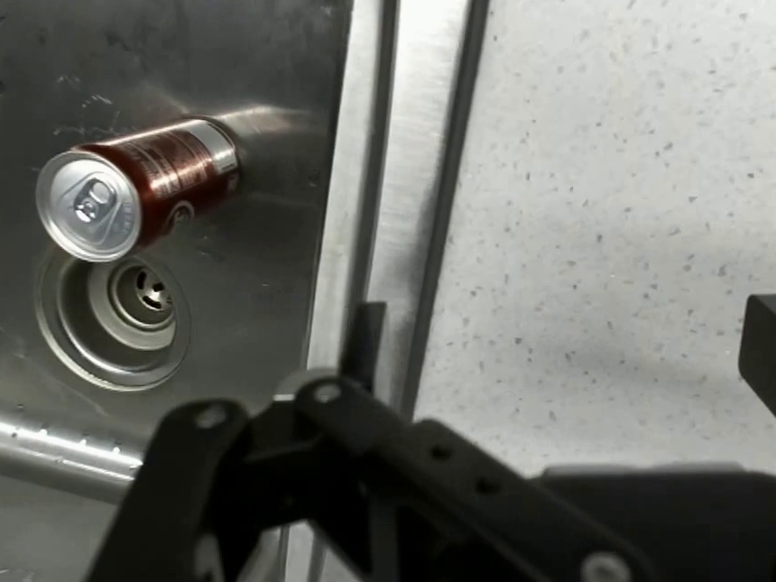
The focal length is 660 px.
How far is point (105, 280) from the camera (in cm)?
46.7
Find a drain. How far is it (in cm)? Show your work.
Pixel: (113, 308)
Edge pixels: (38, 315), (189, 328)
Size in pixels = sqrt((189 - 38)**2 + (328 - 315)**2) = 152 px
Physical size ~ 10.9 cm
Depth = focal length * physical size / size in pixels = 660 * 10.9 / 152 = 47.3 cm
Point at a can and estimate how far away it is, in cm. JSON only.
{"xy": [124, 186], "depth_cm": 30.1}
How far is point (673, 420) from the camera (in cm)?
26.8
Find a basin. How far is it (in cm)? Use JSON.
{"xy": [57, 39], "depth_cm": 39.0}
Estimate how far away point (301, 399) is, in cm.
11.4
